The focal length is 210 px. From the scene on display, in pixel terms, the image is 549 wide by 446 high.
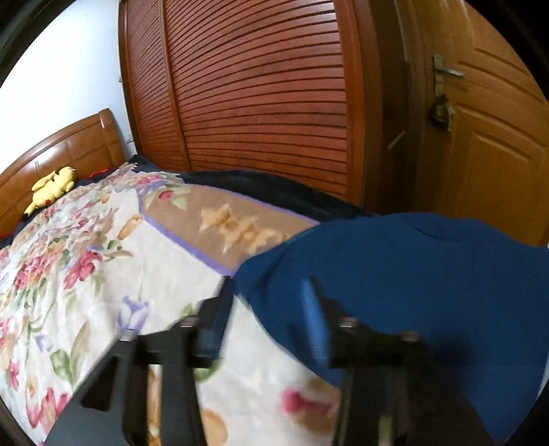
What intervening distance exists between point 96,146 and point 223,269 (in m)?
1.582

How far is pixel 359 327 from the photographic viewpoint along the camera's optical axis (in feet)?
0.246

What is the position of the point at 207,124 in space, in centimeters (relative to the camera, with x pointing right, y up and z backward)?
(-19.5, 33.4, -58.8)

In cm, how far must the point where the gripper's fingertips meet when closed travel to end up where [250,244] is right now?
19.6

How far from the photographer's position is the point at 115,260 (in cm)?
37.1

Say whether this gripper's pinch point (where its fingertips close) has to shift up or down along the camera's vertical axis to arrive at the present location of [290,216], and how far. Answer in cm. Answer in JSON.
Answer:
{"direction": "up", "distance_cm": 5.8}

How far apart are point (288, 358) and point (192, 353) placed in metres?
0.163

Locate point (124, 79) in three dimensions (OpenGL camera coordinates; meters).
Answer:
(-0.903, 0.948, -0.831)

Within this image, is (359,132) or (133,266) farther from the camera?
(133,266)

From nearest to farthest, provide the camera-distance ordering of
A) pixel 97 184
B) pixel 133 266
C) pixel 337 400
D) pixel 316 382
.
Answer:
pixel 337 400 < pixel 316 382 < pixel 133 266 < pixel 97 184

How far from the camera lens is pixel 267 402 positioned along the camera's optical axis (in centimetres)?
16.1

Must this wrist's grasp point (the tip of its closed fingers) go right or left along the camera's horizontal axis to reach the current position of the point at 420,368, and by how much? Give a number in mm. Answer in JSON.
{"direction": "right", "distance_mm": 55}

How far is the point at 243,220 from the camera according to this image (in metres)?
0.364

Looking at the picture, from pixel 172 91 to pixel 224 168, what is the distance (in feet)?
1.291

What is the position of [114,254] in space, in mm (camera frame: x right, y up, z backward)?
(-354, -55, -390)

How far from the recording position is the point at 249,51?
35.7 cm

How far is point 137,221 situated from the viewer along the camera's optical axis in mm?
444

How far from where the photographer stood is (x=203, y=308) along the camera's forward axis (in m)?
0.088

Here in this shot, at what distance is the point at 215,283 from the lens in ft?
0.946

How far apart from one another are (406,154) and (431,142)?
18.5cm

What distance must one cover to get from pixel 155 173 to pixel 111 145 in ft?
3.438

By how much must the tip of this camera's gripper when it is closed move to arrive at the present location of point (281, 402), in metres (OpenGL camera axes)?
(0.012, -0.134, -0.027)

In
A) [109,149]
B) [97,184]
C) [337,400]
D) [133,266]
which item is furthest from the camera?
[109,149]

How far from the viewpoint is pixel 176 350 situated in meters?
0.061

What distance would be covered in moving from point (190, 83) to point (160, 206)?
428mm
